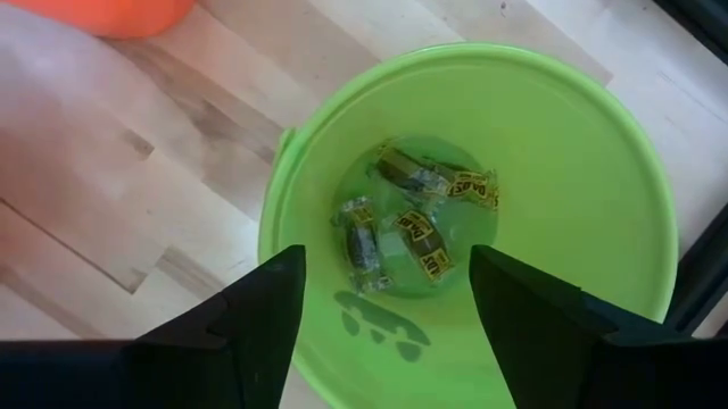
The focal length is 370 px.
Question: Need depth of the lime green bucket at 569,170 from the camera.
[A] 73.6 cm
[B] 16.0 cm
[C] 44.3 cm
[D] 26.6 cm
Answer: B

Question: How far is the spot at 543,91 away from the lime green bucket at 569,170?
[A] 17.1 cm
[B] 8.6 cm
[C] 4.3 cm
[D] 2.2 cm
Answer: C

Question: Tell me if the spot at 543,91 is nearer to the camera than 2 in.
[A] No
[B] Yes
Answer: A

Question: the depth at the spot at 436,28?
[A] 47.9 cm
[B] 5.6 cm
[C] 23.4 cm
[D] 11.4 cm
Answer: C

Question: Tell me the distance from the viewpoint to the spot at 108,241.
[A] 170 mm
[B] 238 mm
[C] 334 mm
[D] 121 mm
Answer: B

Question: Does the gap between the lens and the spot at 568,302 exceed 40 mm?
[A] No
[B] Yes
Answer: B

